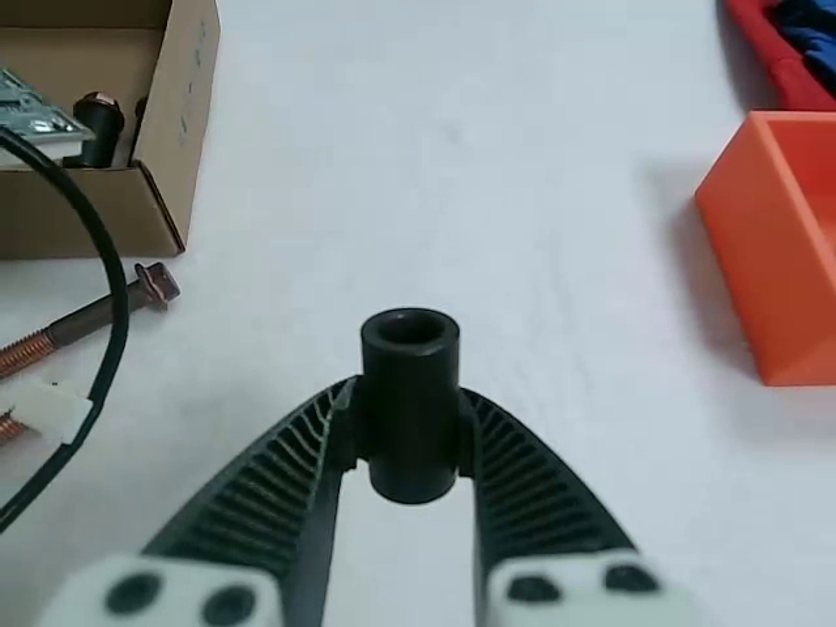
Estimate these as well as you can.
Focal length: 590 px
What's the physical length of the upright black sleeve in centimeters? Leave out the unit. 4.4
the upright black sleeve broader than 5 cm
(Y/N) N
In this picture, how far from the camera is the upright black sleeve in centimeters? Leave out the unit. 11.6
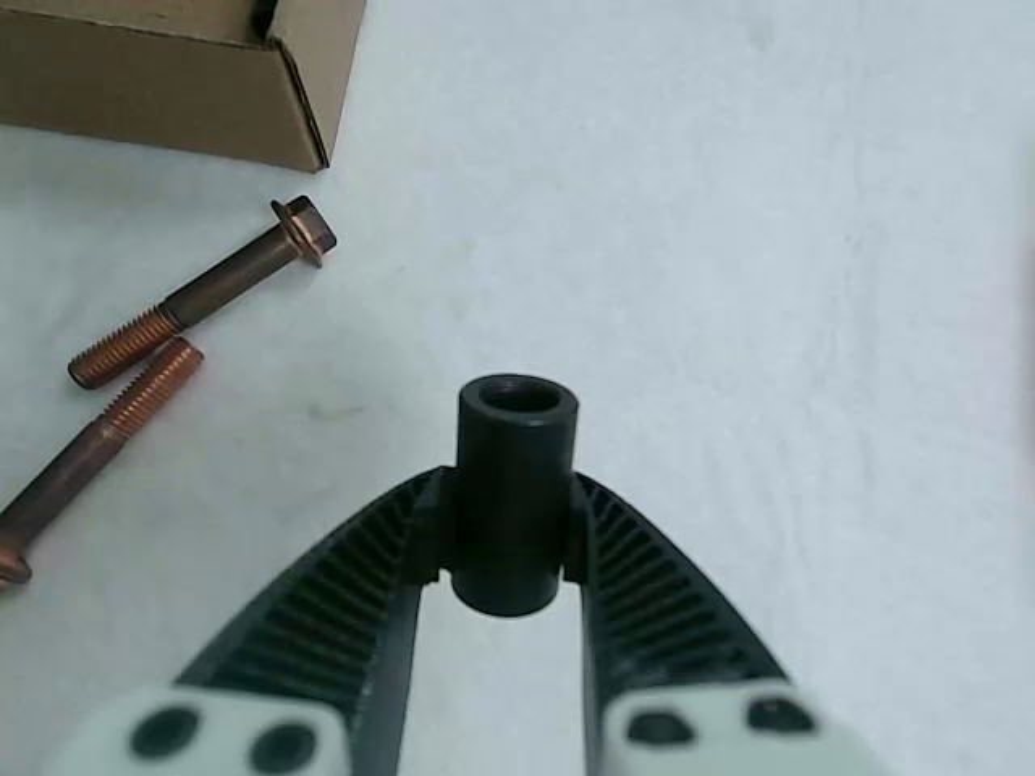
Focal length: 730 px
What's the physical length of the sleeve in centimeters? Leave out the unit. 4.3
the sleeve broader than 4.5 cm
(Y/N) N
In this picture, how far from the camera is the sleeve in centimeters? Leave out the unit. 11.6
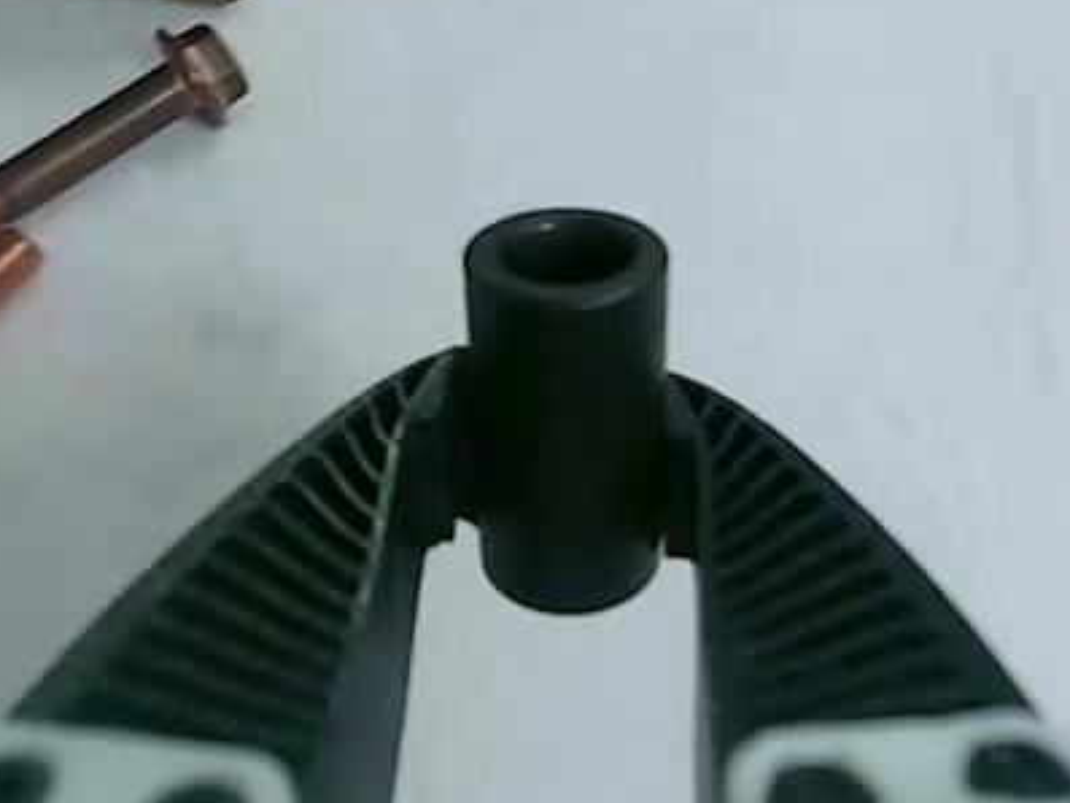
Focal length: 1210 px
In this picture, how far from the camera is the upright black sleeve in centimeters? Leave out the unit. 11.6
